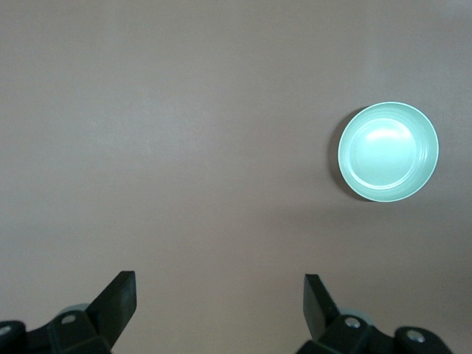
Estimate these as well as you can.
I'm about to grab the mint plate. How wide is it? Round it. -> approximately 20 cm
